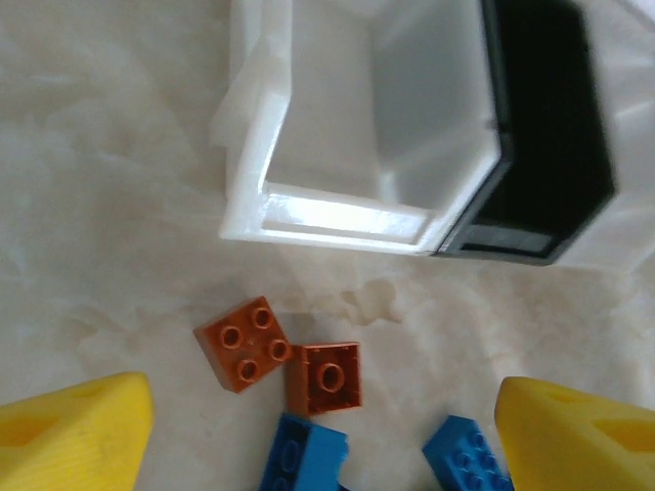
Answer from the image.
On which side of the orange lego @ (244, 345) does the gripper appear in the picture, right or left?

right

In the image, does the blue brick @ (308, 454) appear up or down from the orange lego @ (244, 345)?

down

